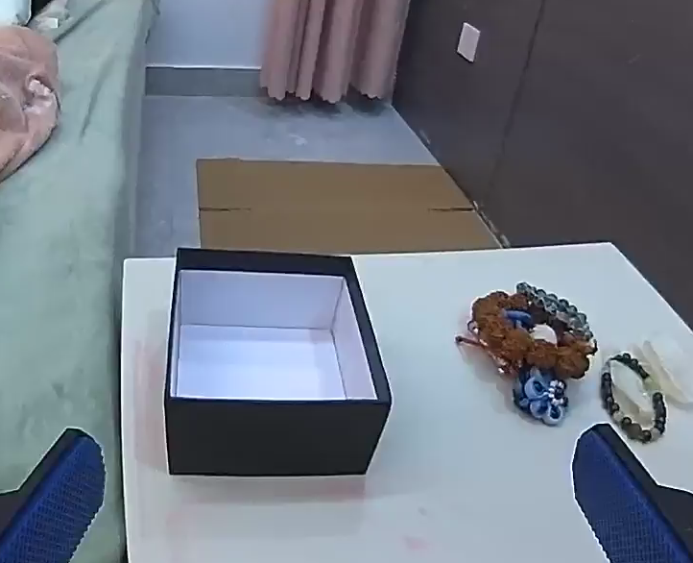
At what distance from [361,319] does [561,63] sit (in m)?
1.03

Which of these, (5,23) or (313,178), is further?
(313,178)

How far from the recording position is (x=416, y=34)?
1.78 m

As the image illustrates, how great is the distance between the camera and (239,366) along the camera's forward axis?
351 millimetres

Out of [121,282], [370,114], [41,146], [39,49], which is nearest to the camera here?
[121,282]

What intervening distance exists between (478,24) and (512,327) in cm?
127.3

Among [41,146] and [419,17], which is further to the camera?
[419,17]

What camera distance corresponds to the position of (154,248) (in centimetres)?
116.4

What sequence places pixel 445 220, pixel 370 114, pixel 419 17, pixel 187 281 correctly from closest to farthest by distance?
pixel 187 281
pixel 445 220
pixel 419 17
pixel 370 114

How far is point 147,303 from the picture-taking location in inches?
15.02

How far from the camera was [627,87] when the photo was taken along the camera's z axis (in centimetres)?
94.7

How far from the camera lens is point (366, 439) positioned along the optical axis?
28.7 centimetres

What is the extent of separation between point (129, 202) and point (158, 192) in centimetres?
81.2

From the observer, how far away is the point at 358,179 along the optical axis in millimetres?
1533

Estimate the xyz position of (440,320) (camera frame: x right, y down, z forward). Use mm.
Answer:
(67, 28, 421)

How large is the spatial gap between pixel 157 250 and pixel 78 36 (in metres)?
0.48

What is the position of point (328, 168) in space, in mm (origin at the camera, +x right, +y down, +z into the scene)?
(-47, -300, 1551)

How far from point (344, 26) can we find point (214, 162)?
23.26 inches

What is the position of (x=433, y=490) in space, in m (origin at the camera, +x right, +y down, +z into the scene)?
(0.047, 0.113, 0.305)

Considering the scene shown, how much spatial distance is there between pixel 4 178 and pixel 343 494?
0.42 meters

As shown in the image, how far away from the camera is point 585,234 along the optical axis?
3.595 ft

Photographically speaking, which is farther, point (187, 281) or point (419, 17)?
point (419, 17)

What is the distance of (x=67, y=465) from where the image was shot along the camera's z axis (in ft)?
0.29
